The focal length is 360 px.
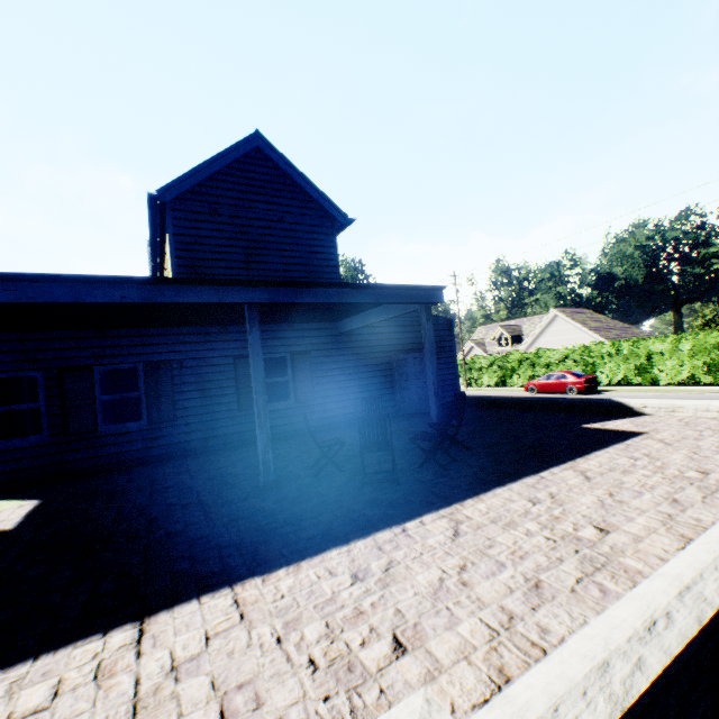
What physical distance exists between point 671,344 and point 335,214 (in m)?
25.1

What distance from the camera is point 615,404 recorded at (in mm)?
9586

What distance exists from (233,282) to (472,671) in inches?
214

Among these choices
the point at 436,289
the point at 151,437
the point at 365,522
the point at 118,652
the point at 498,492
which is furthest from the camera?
the point at 151,437

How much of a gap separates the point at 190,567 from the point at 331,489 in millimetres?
2395

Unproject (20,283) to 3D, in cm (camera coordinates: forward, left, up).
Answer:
(451, 425, 95)

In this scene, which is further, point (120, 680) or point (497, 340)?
point (497, 340)

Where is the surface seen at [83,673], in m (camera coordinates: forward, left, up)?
(2.43, 1.86, -2.12)

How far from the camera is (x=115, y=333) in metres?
9.19

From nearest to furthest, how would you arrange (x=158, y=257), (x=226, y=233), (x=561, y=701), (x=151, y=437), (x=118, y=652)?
(x=561, y=701) < (x=118, y=652) < (x=151, y=437) < (x=226, y=233) < (x=158, y=257)

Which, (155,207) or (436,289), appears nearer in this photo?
(436,289)

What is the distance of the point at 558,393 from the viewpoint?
2648 centimetres

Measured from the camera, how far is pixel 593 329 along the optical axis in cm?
3716

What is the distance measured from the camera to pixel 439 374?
47.1ft

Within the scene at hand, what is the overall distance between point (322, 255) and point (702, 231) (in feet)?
324

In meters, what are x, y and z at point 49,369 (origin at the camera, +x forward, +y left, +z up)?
(8.51, 7.32, -0.23)

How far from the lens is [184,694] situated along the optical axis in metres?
2.18

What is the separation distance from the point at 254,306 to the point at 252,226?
6.01 metres

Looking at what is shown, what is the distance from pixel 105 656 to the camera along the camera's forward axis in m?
2.56

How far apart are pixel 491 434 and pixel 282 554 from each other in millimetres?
6111

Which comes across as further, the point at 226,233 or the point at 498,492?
the point at 226,233

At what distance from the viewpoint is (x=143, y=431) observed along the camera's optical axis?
30.6 ft

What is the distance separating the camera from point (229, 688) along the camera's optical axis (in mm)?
2191
